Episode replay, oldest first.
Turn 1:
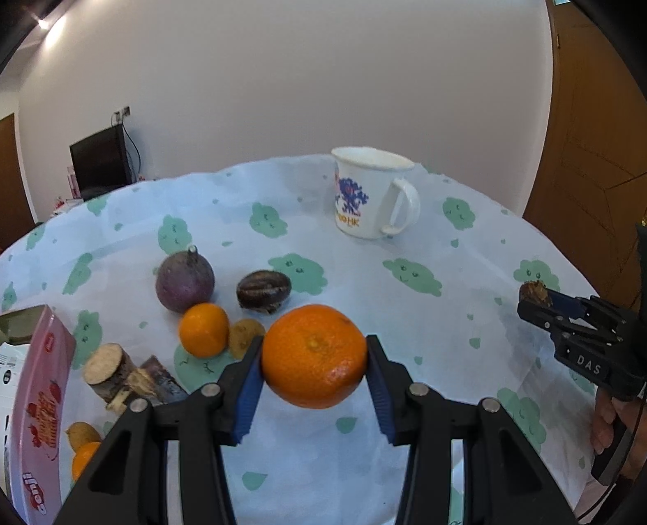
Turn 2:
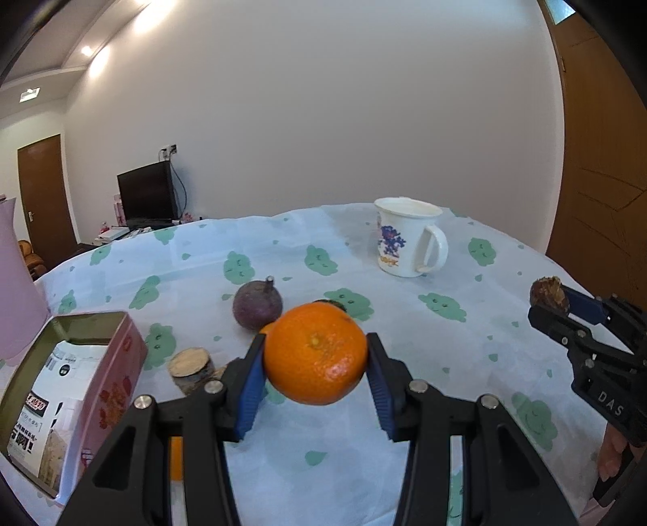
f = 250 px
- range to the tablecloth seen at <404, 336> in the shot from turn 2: 229 mm
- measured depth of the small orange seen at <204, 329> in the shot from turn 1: 142 mm
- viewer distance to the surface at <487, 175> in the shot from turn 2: 956 mm
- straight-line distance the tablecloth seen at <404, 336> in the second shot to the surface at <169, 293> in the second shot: 297 mm
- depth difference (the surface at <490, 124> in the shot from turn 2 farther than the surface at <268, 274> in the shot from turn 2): 482 mm
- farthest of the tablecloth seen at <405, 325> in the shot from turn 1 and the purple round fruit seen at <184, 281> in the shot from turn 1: The tablecloth
